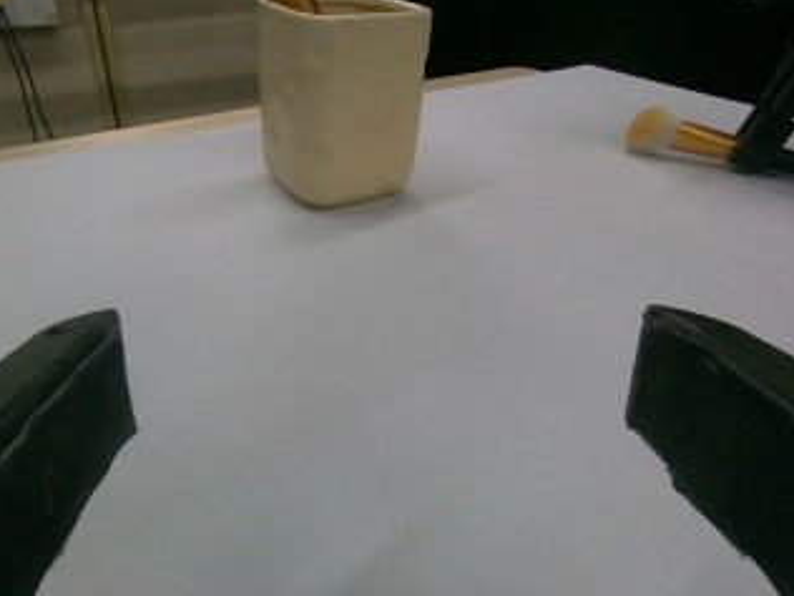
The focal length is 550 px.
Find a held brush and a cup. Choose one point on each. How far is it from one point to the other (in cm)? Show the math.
Held brush: pixel (674, 132), depth ≈ 41.2 cm
Cup: pixel (340, 106), depth ≈ 29.4 cm
Gap in the image plane ≈ 25.9 cm
Depth gap = 41.2 - 29.4 = 11.8 cm
Total distance = √(gap in the image plane² + depth gap²) = √(25.9² + 11.8²) = 28.5 cm
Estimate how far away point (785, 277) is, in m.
0.286
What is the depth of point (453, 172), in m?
0.391
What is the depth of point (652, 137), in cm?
41.9
